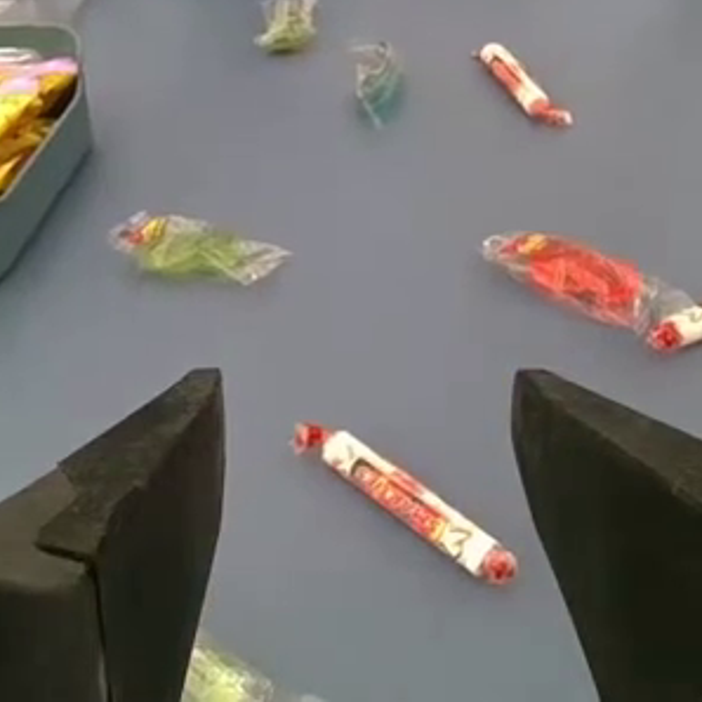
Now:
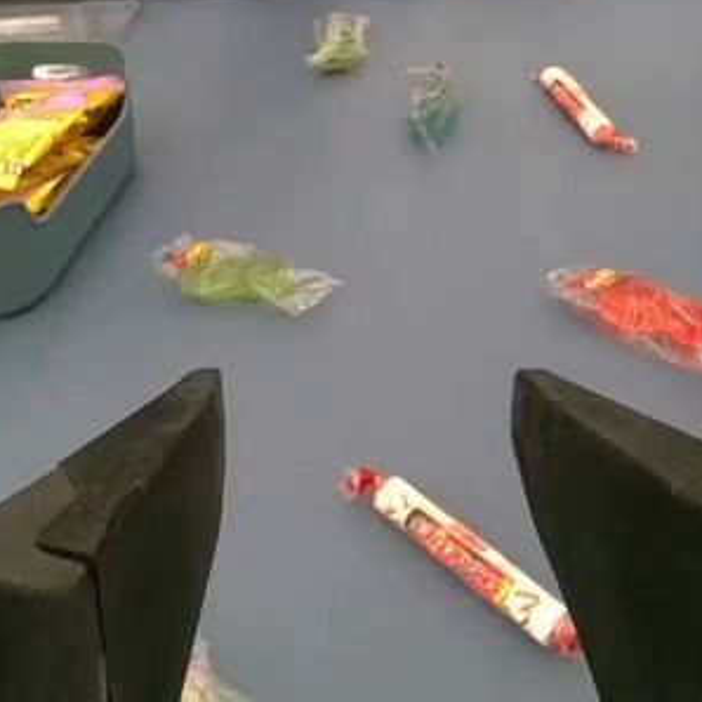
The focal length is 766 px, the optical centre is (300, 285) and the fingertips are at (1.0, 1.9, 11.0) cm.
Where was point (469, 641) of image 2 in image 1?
[411, 579]
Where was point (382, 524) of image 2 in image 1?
[329, 474]
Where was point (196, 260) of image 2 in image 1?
[151, 236]
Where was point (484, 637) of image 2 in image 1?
[423, 572]
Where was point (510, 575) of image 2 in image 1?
[445, 514]
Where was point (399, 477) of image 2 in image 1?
[345, 431]
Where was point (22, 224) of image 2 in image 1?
out of view
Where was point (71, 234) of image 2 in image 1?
[30, 214]
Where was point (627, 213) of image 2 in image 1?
[560, 181]
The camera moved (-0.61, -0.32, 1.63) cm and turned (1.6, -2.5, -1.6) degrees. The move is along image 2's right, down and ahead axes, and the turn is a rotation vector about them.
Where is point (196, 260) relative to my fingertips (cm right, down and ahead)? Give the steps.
Same point in image 1: (151, 236)
Lens distortion: small
With the camera's turn undone = (151, 236) rotated by (-1.6, 2.5, 1.6) degrees = (187, 254)
Disparity in x = 187 - 196 = -9 px, too small to triangulate
Depth by eye ~ 32.3 cm
Right of the camera = (x - centre x) * depth / focal length = (196 - 300) * 32.3 / 766 = -4.4 cm
Down from the camera = (y - centre y) * depth / focal length = (260 - 285) * 32.3 / 766 = -1.1 cm
From the fingertips = (right, down, depth) - fingertips = (-4.4, -1.1, 32.3) - (1.0, 1.9, 11.0) = (-5.4, -3.0, 21.3) cm
If I closed now, would that point be between the fingertips? no
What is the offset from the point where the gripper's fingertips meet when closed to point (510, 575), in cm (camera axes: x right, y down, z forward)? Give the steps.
Same point in image 1: (445, 514)
Lens distortion: small
With the camera's turn undone = (445, 514) rotated by (-1.6, 2.5, 1.6) degrees = (474, 544)
Disparity in x = 474 - 510 = -36 px
Pixels from centre = 474 - 300 = 174 px
Depth = (focal length * move right - pixels from centre * move ahead) / disparity = (766 * (-0.61) - 174 * 1.63) / (-36) = (-467.26 - 283.62) / (-36) = -750.88 / (-36) = 20.9 cm
Right of the camera = (x - centre x) * depth / focal length = (510 - 300) * 20.9 / 766 = 5.7 cm
Down from the camera = (y - centre y) * depth / focal length = (575 - 285) * 20.9 / 766 = 7.9 cm
From the fingertips = (right, down, depth) - fingertips = (5.7, 7.9, 20.9) - (1.0, 1.9, 11.0) = (4.7, 6.0, 9.9) cm
If I closed now, would that point be between the fingertips? no
